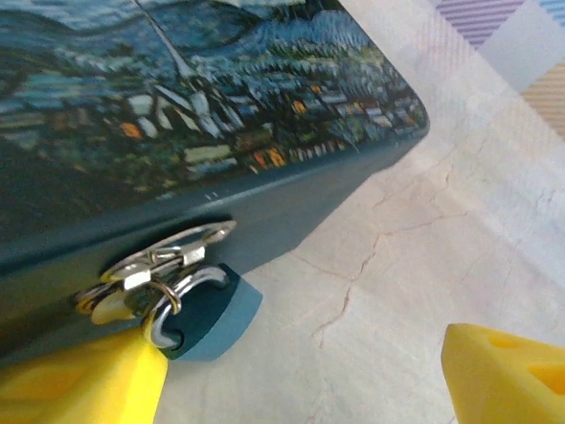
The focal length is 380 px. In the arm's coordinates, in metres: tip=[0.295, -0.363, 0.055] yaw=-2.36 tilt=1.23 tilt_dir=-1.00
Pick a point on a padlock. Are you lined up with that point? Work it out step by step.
Padlock: pixel (213, 319)
Going straight down, the gripper lands at: (246, 382)
Gap right in the picture: about -0.022 m
Gap up in the picture: about 0.003 m
Picture right, in the arm's axes = (cos(yaw), sin(yaw)) = (cos(-2.36), sin(-2.36)) = (-0.710, -0.704)
Picture up, in the arm's axes = (-sin(yaw), cos(yaw)) = (0.704, -0.710)
Move = gap right * picture right + gap up * picture up = -0.022 * (-0.710, -0.704) + 0.003 * (0.704, -0.710) = (0.018, 0.013) m
Target = tip + move = (0.295, -0.363) + (0.018, 0.013) = (0.313, -0.350) m
Length of the move = sqrt(0.018^2 + 0.013^2) = 0.022 m
Lined up (within 0.02 m)? 0.022 >= 0.02, so no
